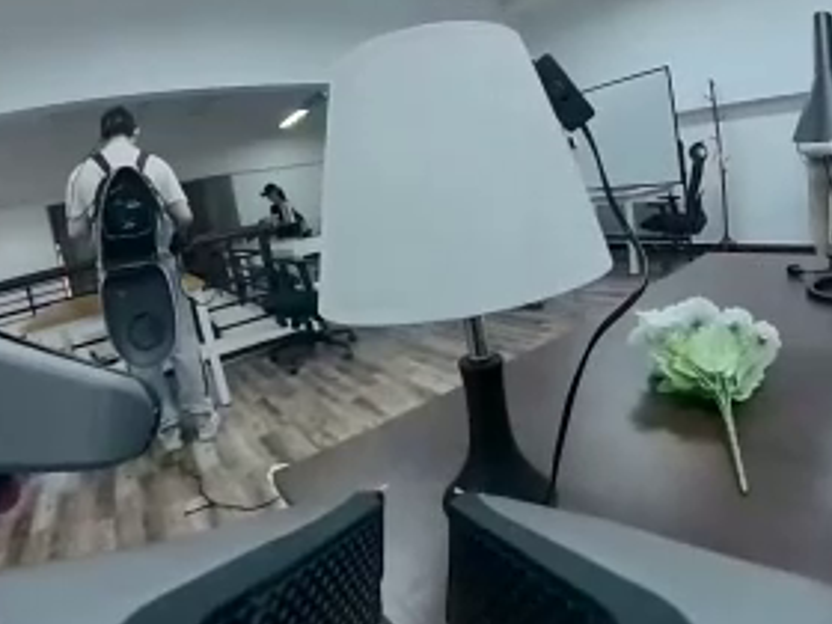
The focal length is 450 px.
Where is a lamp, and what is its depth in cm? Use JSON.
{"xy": [830, 129], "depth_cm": 58.1}
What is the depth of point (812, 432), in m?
0.337
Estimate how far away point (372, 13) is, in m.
3.888
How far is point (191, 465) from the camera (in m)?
1.805
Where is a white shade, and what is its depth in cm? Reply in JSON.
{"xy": [453, 209], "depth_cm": 24.5}
